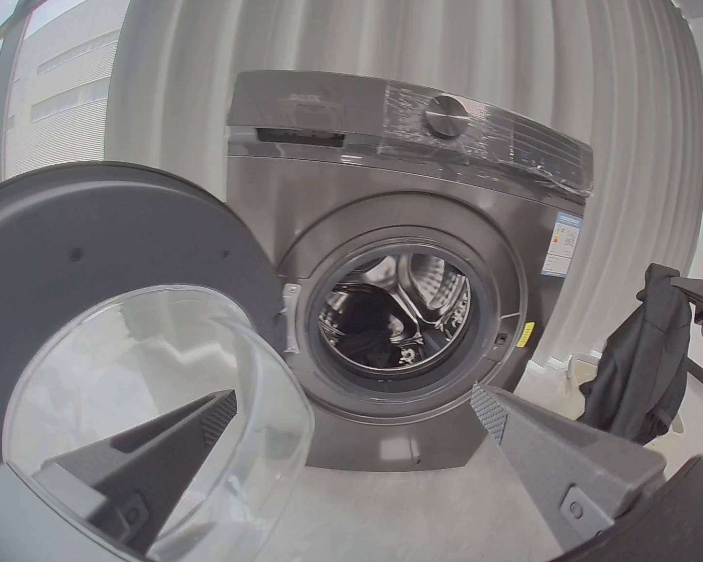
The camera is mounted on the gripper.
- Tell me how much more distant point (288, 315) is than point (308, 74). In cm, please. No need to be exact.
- The front-to-back separation from point (308, 74) back to point (288, 315) is 14 cm.
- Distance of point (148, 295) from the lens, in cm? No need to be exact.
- The scene depth at point (148, 295) is 15 cm.
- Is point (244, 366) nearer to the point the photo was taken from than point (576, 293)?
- yes
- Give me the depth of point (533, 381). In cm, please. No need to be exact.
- Along the camera's viewing axis, point (533, 381) is 97 cm out.
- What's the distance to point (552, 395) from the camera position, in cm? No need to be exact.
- The photo places point (552, 395) at a depth of 88 cm.
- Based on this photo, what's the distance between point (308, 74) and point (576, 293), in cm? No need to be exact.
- The real-world distance between point (308, 74) and point (576, 293) is approximately 126 cm.
